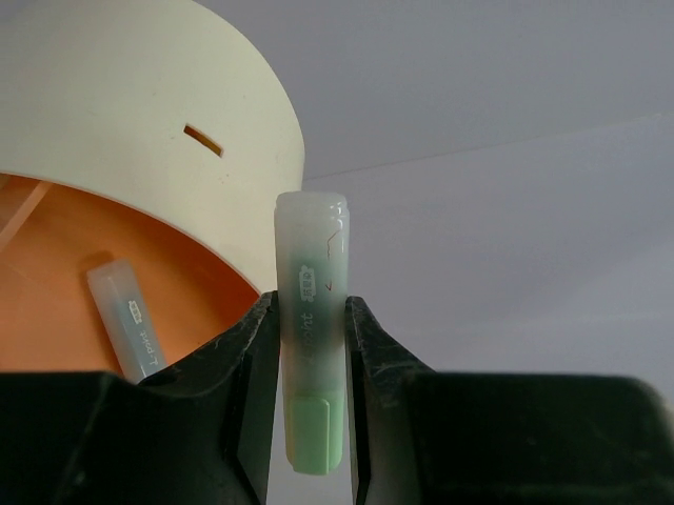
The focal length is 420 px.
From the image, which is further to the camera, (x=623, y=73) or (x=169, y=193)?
(x=623, y=73)

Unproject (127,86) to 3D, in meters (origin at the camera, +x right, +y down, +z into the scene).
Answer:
(-0.094, -0.079, 0.191)

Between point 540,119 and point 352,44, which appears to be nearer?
point 352,44

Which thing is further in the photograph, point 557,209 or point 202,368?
point 557,209

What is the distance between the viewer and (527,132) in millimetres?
567

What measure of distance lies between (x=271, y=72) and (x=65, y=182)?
171 mm

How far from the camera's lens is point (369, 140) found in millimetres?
562

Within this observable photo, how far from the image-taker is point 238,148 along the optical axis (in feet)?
0.740

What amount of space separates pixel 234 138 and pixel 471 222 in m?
0.424

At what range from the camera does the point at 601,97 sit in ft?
1.643

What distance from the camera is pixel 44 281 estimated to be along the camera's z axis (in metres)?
0.180

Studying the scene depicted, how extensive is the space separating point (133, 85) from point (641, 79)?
0.546 metres

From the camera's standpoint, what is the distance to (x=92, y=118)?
0.174 m

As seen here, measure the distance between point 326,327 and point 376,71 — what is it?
0.364 metres

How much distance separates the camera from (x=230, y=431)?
2.85 inches

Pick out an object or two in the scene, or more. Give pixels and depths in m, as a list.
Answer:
- cream-and-orange pen holder (137, 95): 0.190 m
- green highlighter (310, 258): 0.129 m

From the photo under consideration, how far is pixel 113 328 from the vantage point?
203mm

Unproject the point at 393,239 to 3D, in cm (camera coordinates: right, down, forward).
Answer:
(9.3, -2.5, 59.7)
